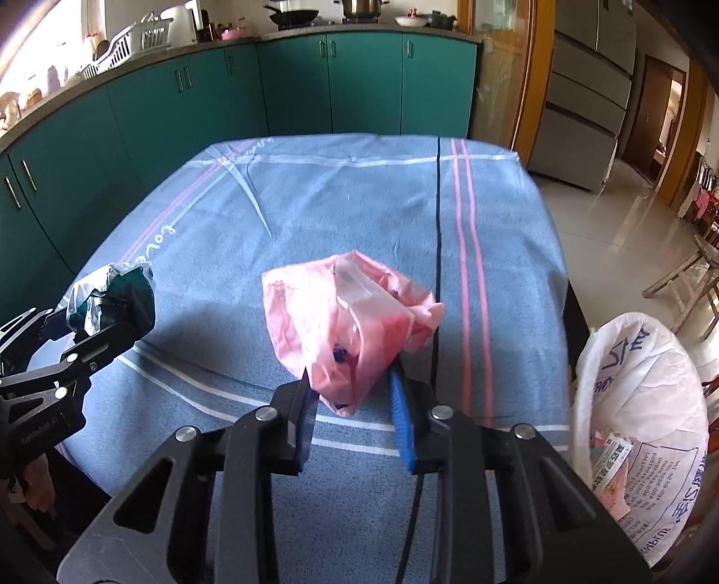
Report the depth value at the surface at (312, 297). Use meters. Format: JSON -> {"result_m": 0.11}
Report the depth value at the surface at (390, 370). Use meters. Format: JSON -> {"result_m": 0.10}
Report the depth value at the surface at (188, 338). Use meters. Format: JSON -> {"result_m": 0.17}
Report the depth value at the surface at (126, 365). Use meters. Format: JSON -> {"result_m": 0.15}
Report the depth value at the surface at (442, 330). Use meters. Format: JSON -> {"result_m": 0.17}
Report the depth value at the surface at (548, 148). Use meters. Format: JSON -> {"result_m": 1.22}
